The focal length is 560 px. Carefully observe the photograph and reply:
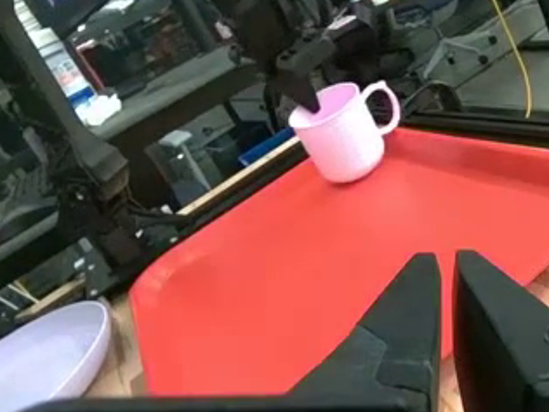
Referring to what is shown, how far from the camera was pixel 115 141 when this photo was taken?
1123mm

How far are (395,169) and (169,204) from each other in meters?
0.610

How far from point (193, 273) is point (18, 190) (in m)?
0.790

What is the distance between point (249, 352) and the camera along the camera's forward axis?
18.41 inches

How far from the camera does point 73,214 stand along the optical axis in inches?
28.43

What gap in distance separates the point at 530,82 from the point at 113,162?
319.0 centimetres

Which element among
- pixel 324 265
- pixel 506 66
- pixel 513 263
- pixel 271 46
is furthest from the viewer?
pixel 506 66

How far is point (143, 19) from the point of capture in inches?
135.92

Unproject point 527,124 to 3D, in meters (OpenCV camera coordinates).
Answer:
(0.246, -0.079, 0.514)

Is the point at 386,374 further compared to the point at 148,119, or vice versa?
the point at 148,119

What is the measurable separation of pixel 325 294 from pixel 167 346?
0.162 m

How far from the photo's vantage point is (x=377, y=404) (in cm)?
3.4

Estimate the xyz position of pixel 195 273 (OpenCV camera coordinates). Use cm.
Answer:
(-8.5, 7.6, 67.5)

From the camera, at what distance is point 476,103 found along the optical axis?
3.458m

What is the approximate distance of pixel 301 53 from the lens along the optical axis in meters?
0.545

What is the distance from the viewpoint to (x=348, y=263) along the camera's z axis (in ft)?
1.642

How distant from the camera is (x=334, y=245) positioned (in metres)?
0.545

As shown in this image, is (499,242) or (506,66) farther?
(506,66)

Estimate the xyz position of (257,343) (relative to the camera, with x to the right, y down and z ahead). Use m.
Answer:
(-0.011, 0.110, 0.470)

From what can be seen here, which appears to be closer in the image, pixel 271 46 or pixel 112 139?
pixel 271 46

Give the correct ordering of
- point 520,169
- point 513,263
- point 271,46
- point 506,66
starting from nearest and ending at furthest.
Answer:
point 513,263 < point 520,169 < point 271,46 < point 506,66

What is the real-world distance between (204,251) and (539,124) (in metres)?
0.414

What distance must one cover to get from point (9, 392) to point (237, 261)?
0.855 feet
